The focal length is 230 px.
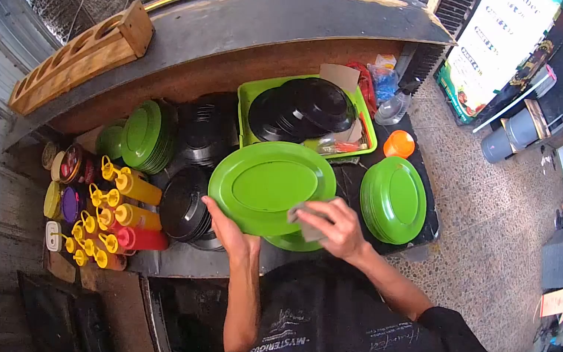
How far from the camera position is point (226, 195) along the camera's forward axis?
40.0 cm

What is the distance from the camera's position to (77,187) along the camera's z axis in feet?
1.711

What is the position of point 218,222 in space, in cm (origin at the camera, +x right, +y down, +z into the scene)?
(-10.9, 8.1, 38.0)

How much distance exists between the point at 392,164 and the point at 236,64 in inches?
21.24

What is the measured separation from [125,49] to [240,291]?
1.841 ft

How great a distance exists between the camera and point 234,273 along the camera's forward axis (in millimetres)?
373

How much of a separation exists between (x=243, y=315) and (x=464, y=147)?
201.2 centimetres

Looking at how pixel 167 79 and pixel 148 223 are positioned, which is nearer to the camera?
pixel 148 223

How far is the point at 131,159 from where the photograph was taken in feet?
1.995

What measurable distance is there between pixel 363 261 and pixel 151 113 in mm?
723

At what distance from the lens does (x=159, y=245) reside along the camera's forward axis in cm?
60.6

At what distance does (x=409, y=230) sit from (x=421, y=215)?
0.061 m

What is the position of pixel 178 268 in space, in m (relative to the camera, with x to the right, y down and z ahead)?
(-0.310, 0.282, 0.599)

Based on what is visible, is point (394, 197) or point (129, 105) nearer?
point (394, 197)

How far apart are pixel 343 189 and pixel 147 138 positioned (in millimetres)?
620

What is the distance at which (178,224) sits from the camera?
573 millimetres

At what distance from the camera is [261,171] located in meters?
0.402

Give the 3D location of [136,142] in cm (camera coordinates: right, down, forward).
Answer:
(-46.6, -10.3, 61.6)

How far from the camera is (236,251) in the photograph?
1.215 feet

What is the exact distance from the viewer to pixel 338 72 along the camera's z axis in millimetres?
847
